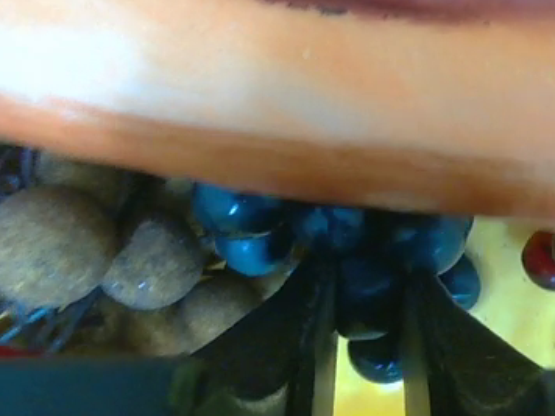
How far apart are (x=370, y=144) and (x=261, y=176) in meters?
0.014

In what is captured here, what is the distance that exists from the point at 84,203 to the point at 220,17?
0.064m

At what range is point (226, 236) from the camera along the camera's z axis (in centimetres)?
12.4

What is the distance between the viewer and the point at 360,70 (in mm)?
58

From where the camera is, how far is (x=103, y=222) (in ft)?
0.379

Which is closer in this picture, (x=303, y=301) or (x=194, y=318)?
(x=303, y=301)

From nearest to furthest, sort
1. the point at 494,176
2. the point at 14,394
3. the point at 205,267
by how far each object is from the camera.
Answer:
1. the point at 14,394
2. the point at 494,176
3. the point at 205,267

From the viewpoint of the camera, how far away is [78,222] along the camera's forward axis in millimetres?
112

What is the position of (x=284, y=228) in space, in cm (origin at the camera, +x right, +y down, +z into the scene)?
(0.2, 0.4, 12.6)

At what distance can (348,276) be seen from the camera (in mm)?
121

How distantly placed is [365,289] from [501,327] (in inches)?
3.69

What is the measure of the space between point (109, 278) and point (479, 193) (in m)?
0.086

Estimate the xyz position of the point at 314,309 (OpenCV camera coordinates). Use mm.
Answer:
(6, 17, 105)

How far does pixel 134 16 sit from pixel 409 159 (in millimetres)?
30

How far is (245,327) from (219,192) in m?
0.030

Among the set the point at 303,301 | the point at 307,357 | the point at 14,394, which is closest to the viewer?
the point at 14,394

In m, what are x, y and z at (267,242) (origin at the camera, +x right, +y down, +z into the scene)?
(-0.002, 0.007, 0.127)

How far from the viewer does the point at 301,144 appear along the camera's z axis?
62mm

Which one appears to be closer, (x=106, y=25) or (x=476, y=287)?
(x=106, y=25)

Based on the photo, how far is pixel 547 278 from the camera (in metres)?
0.153

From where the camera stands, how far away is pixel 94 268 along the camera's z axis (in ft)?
0.369

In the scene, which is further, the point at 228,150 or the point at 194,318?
the point at 194,318

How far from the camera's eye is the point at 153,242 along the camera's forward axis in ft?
0.419
